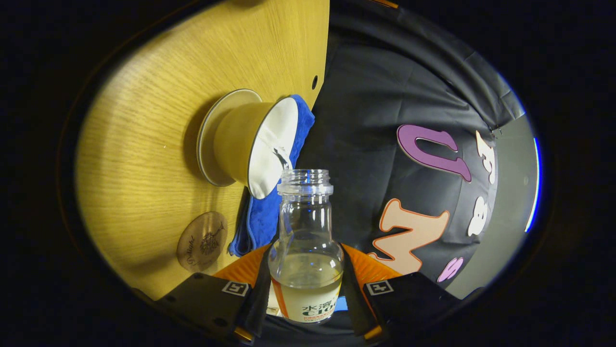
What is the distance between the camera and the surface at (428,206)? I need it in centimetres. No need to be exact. 42
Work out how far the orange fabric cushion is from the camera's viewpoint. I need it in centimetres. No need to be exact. no orange fabric cushion visible
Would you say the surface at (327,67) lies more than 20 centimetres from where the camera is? yes
